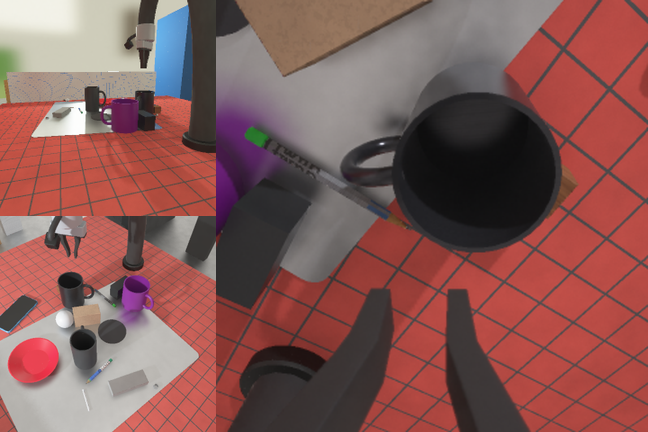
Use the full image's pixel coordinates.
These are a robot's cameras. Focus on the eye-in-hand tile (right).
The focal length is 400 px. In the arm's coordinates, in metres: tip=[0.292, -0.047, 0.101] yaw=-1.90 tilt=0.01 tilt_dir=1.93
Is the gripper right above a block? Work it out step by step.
Block: at (253, 243)
Spot straight below the gripper: (445, 126)
Offset right in the image ≈ -0.128 m
Offset up in the image ≈ -0.069 m
Image right, in the arm's axes = (cos(yaw), sin(yaw)) = (cos(-1.90), sin(-1.90)) = (-0.323, -0.946)
Image up, in the arm's axes = (-sin(yaw), cos(yaw)) = (0.946, -0.323)
Move = offset right × image right + offset up × image up = -0.128 × (-0.323, -0.946) + (-0.069) × (0.946, -0.323) = (-0.024, 0.143) m
Goal = tip + move = (0.292, -0.047) + (-0.024, 0.143) = (0.268, 0.096) m
Length of the move = √((-0.024)² + 0.143²) = 0.145 m
Lined up (within 0.02 m)? 0.145 ≥ 0.02, so no
